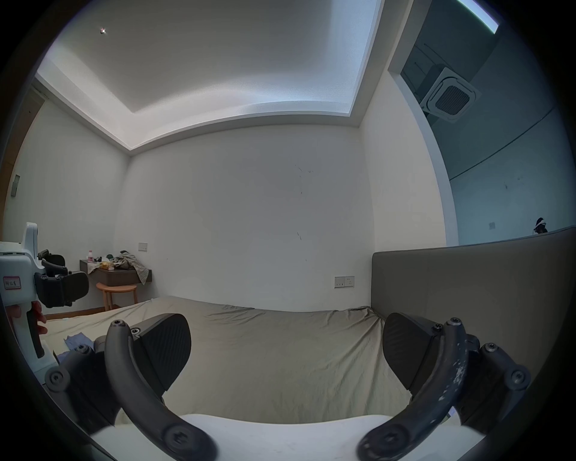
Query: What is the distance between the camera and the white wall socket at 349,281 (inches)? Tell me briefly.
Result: 54.2 in, roughly.
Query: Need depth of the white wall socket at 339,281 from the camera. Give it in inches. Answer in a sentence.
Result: It's roughly 54.4 in from the lens.
